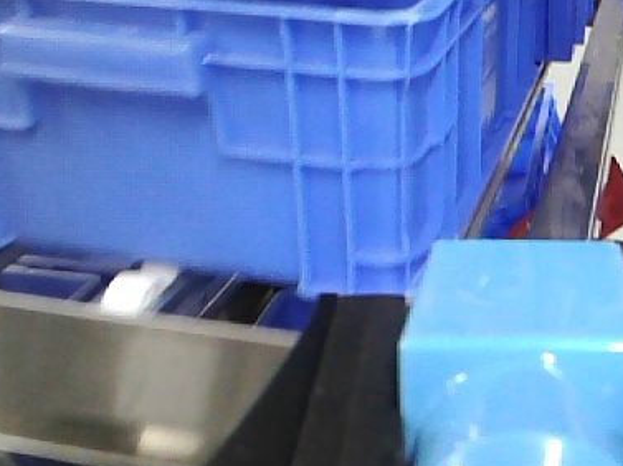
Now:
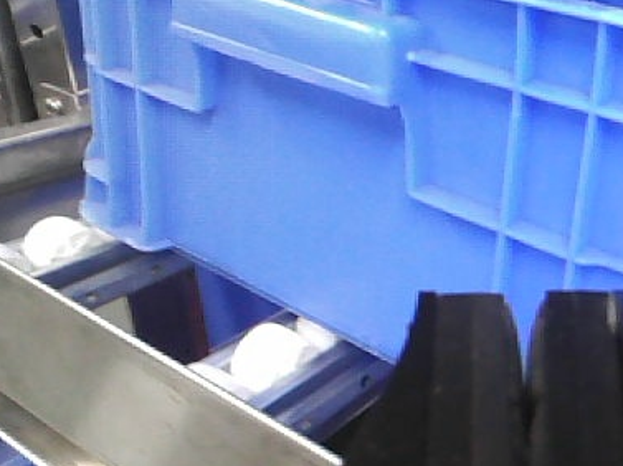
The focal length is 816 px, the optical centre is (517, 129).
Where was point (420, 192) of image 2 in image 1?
[231, 149]
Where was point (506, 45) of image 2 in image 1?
[272, 41]
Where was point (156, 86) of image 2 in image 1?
out of view
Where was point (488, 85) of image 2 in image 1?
[266, 70]
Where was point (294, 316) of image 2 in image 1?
[142, 261]
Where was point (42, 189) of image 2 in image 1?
out of view
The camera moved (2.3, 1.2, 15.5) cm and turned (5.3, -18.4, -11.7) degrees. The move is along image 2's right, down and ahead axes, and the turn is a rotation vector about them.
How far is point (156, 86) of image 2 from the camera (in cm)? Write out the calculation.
Match in image 1: out of view, so can't triangulate
Depth ≈ 34.5 cm
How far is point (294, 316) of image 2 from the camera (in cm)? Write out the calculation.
Match in image 1: (142, 261)
Lens distortion: small
With the camera's turn undone = (142, 261) rotated by (-5.3, 18.4, 11.7) degrees = (398, 276)
Parallax in x = 398 - 294 = 104 px
Pixels from centre = 398 - 517 = -119 px
Depth = (focal length · move right - pixels from centre · move ahead) / parallax = (816 · 2.3 - (-119) · 15.5) / 104 = (1876.8 - (-1844.5)) / 104 = 3721.3 / 104 = 35.8 cm
